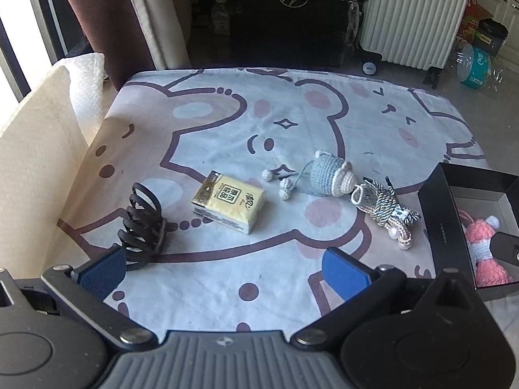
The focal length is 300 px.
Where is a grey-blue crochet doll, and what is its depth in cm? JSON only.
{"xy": [327, 174], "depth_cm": 33.9}
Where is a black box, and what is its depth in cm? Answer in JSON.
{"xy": [444, 198], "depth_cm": 29.4}
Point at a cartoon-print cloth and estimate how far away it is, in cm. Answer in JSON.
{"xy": [172, 128], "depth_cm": 46.0}
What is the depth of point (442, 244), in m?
0.287
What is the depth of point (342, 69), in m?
0.851
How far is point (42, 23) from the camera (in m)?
0.415
